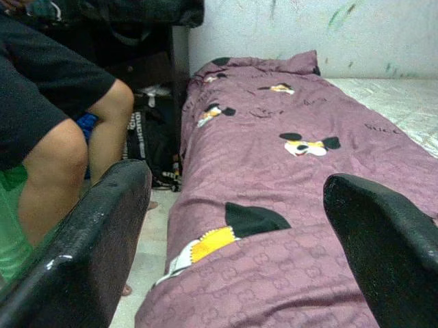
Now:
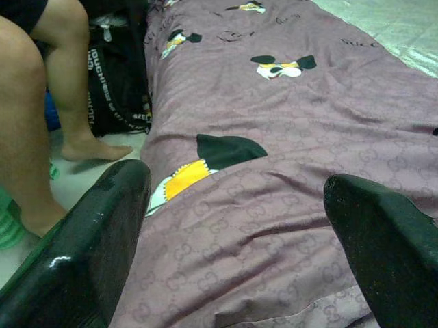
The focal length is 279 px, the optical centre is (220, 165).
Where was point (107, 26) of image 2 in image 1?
[153, 95]
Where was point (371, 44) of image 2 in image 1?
[394, 131]
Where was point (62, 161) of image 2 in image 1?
hidden
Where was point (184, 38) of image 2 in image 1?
[220, 111]
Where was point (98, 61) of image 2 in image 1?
[140, 122]
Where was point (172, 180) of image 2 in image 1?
[199, 244]
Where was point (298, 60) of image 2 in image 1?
[323, 140]
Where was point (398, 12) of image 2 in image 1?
[419, 102]
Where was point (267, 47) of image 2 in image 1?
[294, 125]
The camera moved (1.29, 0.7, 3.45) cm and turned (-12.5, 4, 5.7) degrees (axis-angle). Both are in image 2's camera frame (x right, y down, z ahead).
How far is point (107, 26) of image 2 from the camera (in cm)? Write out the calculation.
Same point in image 1: (153, 95)
Lens distortion: small
With the camera's turn undone = (153, 95) rotated by (12.5, -4, -5.7) degrees = (115, 32)
Disparity in x = 115 - 107 = 8 px, too small to triangulate
Depth by eye ≈ 93.2 cm
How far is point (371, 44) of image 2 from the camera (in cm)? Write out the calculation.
Same point in image 1: (394, 131)
Lens distortion: small
With the camera's turn undone = (394, 131) rotated by (12.5, -4, -5.7) degrees = (370, 52)
Disparity in y = 52 - 44 = 8 px, too small to triangulate
Depth by eye ≈ 64.5 cm
